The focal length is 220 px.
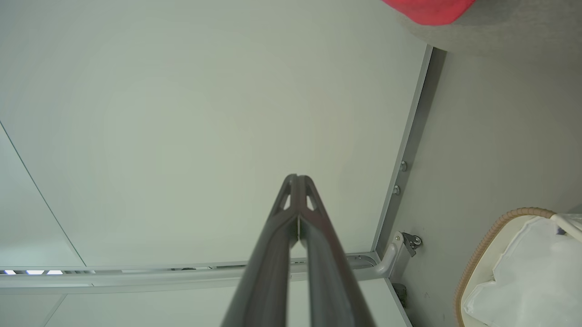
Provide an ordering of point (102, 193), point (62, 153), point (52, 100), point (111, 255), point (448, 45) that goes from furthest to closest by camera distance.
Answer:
point (111, 255), point (102, 193), point (62, 153), point (52, 100), point (448, 45)

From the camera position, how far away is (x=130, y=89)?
21.90 inches

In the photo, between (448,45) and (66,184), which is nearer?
(448,45)

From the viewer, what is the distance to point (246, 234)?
2.719 feet

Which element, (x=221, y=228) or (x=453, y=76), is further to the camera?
(x=221, y=228)

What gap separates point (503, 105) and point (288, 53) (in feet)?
1.604

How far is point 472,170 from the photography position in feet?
1.758

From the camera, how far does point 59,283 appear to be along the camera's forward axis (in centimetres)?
77.0

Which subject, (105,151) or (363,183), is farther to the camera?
(363,183)

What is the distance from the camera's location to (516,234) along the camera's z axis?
32.6cm

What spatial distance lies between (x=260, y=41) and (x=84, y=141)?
55.5cm

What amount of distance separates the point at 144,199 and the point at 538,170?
38.69 inches

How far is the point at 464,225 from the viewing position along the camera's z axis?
563mm

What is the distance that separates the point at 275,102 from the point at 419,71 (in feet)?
1.316

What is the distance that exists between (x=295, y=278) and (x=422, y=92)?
766 mm

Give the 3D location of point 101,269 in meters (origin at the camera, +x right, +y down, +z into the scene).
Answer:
(-0.733, 0.412, 0.847)

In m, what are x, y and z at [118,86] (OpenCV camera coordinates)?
(-0.428, -0.195, 0.549)

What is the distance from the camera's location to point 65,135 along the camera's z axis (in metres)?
0.589

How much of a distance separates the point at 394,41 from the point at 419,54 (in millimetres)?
82

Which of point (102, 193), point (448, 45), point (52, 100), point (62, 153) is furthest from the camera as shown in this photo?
point (102, 193)

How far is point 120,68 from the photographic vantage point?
53.1 cm

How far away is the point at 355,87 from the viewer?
1.997 ft

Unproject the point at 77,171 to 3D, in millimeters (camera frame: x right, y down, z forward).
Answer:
(-628, 23, 643)
